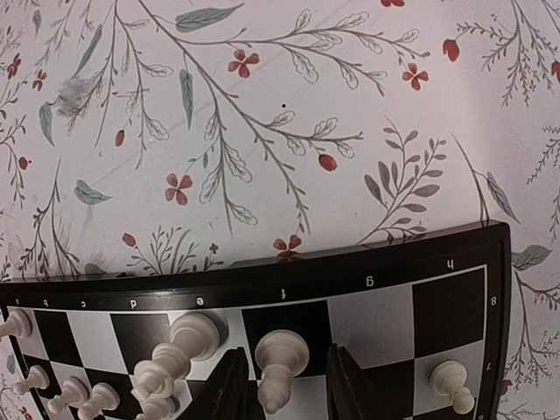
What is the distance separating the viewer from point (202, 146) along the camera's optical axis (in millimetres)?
123

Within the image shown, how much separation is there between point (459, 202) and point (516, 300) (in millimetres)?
60

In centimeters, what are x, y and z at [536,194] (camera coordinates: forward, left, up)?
(10.6, -12.2, 0.6)

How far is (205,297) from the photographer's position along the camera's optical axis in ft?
0.351

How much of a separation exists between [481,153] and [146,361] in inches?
5.83

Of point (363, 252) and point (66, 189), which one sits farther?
point (66, 189)

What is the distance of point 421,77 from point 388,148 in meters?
0.037

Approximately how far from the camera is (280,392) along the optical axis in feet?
0.243

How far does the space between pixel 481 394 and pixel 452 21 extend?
0.574ft

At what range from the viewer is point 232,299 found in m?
0.106

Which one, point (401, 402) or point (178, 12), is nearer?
point (401, 402)

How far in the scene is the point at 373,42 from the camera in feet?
0.373

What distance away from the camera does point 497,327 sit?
0.095m

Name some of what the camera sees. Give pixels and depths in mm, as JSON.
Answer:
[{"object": "white pawn", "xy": [451, 381], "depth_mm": 88}]

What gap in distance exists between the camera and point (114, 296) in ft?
0.367

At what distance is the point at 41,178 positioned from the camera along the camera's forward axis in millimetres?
135

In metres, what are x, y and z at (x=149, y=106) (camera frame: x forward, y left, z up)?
(0.126, 0.062, 0.048)
